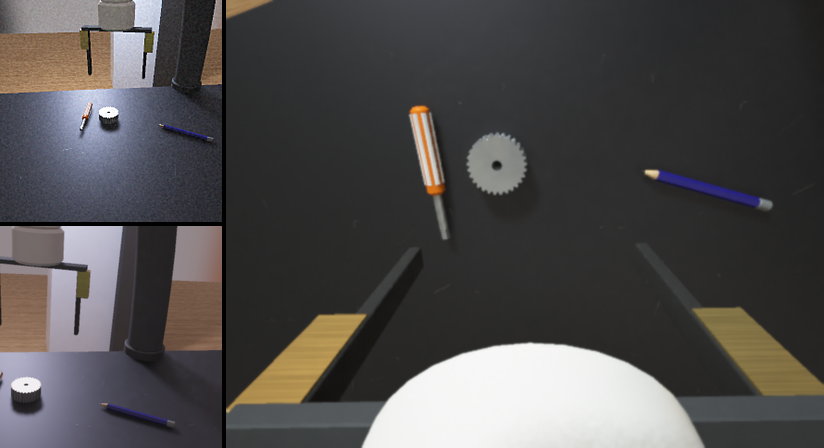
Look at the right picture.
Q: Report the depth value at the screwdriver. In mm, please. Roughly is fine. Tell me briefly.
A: The screwdriver sits about 259 millimetres away.
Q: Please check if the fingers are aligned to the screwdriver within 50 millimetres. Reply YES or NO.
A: NO
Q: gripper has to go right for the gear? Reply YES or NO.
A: NO
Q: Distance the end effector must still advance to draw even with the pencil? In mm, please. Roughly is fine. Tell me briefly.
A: Looks like 122 millimetres.
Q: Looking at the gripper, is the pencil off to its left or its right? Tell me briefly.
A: Right, that's it.
